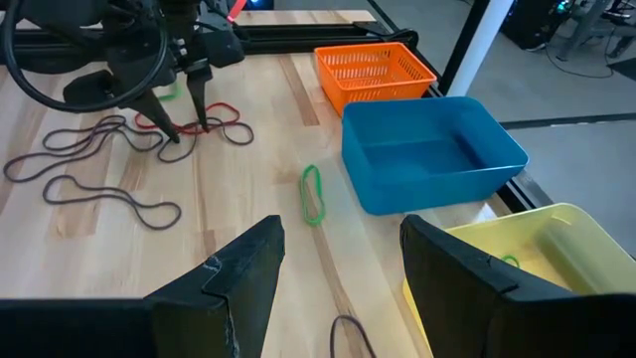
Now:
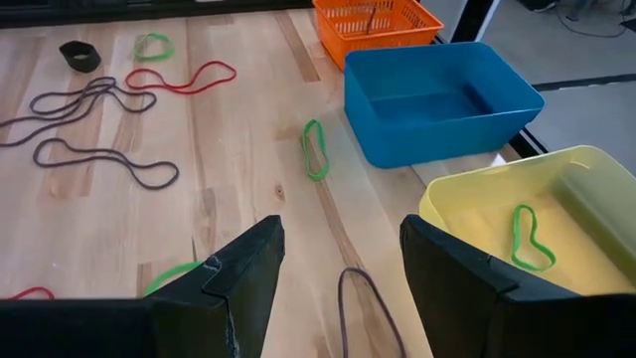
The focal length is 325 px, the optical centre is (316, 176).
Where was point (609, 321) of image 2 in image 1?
on the gripper
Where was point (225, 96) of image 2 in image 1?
[228, 138]
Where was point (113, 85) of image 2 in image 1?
[123, 123]
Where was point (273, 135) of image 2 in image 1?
[273, 179]
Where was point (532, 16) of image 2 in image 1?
[524, 54]
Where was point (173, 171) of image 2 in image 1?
[176, 212]
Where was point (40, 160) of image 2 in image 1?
[49, 197]
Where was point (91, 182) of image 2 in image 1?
[97, 221]
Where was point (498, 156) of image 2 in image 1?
[485, 205]
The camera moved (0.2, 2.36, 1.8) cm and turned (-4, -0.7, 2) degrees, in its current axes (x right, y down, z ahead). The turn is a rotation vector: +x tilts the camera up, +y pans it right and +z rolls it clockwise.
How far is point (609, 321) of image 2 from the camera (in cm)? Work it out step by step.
Same point in image 1: it moves with the camera, so can't triangulate
Depth by eye ≈ 4.0 cm
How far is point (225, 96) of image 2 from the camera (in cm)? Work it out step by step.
Same point in image 1: (228, 138)
Lens distortion: small
Corrected for the turn = (228, 138) rotated by (4, 0.7, -2) degrees = (230, 118)
Shift in y = 118 - 96 = 22 px
Pixels from centre = 118 - 176 = -58 px
Depth = (focal length × move down - pixels from centre × move ahead) / shift = (325 × 2.36 - (-58) × 1.8) / 22 = (767 - (-104.4)) / 22 = 871.4 / 22 = 39.6 cm
